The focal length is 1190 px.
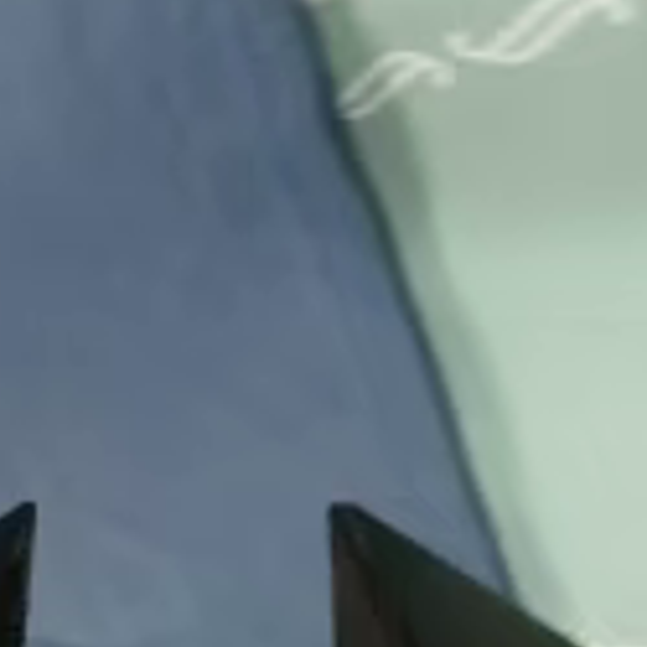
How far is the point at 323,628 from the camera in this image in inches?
11.50

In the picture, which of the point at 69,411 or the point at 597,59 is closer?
the point at 597,59

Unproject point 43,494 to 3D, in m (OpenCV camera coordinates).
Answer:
(-0.081, 0.050, 0.341)

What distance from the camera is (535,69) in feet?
0.710

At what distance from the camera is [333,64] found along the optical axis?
240 mm

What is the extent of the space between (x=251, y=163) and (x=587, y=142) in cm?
7.6

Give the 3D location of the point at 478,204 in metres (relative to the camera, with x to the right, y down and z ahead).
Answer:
(0.029, -0.023, 0.232)

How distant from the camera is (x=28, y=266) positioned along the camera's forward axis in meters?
0.315

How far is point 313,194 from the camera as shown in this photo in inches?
9.97

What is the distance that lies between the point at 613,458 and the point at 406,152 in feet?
0.231

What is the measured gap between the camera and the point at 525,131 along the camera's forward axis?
22.2 centimetres

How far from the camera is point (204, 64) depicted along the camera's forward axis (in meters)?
0.259

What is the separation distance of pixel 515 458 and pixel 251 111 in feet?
0.299

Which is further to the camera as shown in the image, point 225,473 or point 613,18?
point 225,473

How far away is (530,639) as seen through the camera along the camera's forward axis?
14.6 centimetres

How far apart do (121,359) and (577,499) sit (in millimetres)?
123

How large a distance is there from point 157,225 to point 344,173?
0.057 meters

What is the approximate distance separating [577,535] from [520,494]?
1.3 cm

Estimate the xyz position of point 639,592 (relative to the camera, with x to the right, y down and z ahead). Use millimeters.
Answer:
(60, 52, 239)

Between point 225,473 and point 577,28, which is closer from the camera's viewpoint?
point 577,28

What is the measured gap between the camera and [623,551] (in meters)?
0.238
